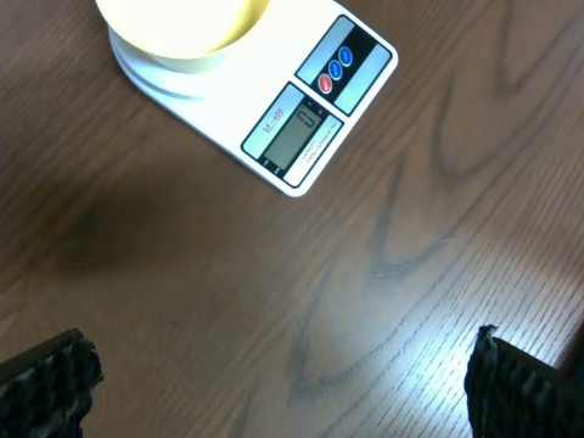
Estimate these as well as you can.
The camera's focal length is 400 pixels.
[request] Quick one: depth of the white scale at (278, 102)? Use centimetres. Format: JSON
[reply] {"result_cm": 31.0}
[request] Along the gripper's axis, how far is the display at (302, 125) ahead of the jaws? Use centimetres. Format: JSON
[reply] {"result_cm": 24.2}
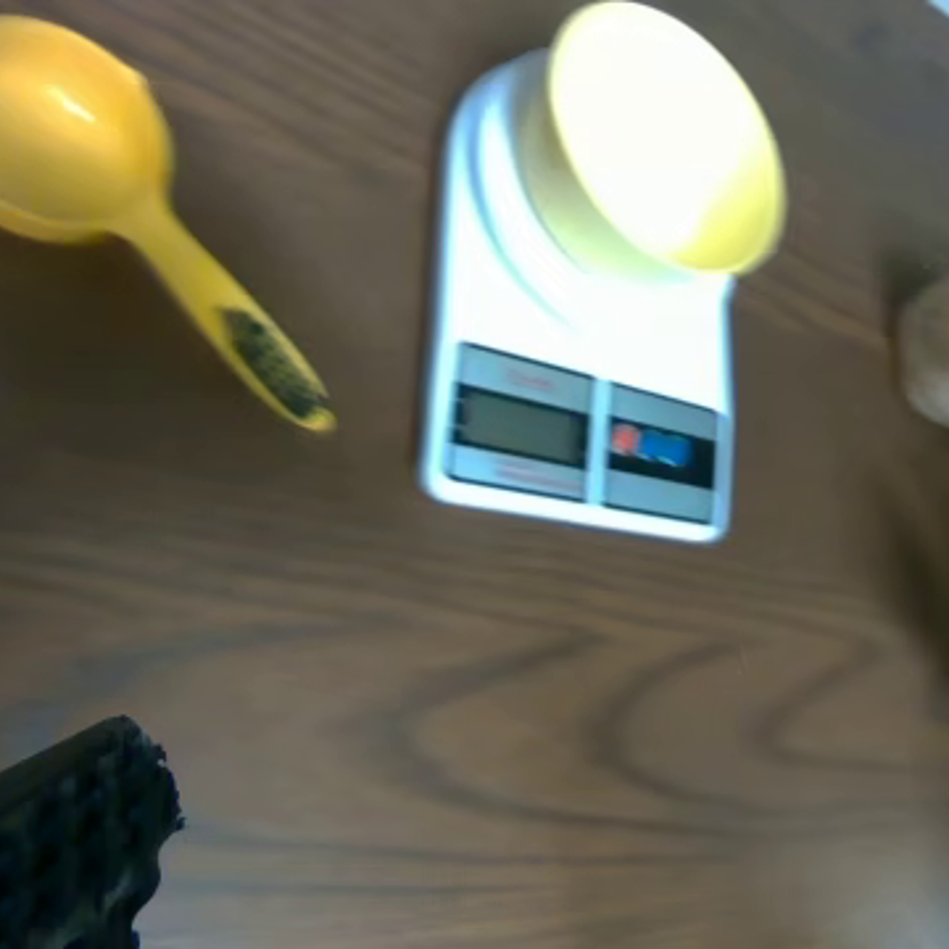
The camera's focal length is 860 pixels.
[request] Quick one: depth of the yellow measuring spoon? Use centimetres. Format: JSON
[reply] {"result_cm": 26.1}
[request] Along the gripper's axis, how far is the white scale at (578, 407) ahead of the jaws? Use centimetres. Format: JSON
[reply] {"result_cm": 26.7}
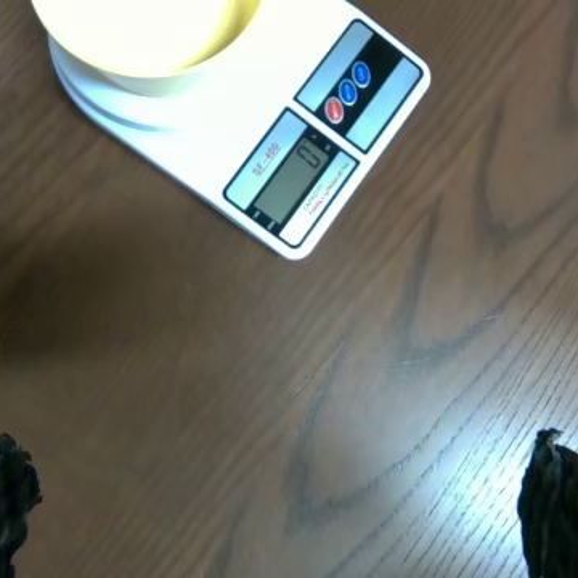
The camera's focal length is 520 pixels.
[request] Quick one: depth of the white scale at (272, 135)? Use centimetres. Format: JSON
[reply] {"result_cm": 30.9}
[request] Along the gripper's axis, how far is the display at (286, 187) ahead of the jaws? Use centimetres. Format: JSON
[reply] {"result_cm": 23.2}
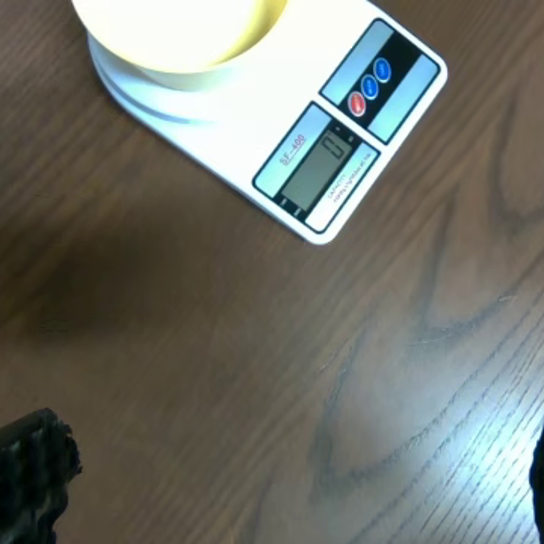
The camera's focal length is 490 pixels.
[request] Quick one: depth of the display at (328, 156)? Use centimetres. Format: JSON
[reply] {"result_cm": 31.0}
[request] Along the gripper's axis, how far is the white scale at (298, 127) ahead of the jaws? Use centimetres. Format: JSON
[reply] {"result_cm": 24.6}
